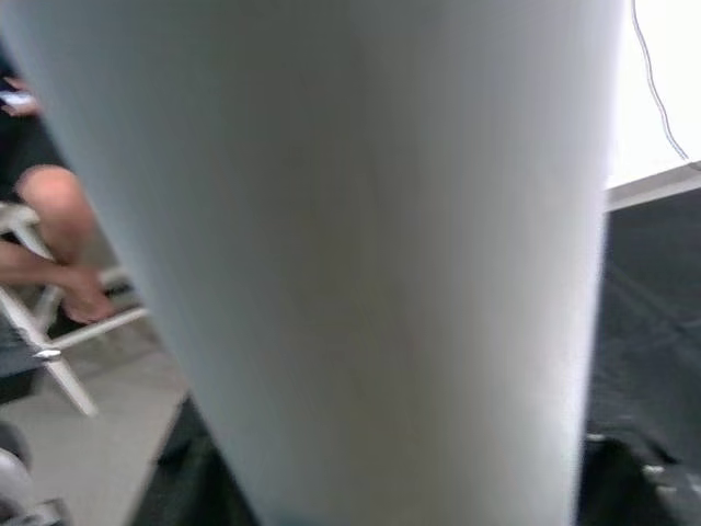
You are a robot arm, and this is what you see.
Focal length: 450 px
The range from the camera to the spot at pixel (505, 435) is 2.1 in.
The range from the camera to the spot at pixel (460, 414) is 2.0 in.
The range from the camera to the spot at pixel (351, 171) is 1.5 in.
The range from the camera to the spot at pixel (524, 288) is 1.8 in.
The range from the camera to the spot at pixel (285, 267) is 1.7 in.
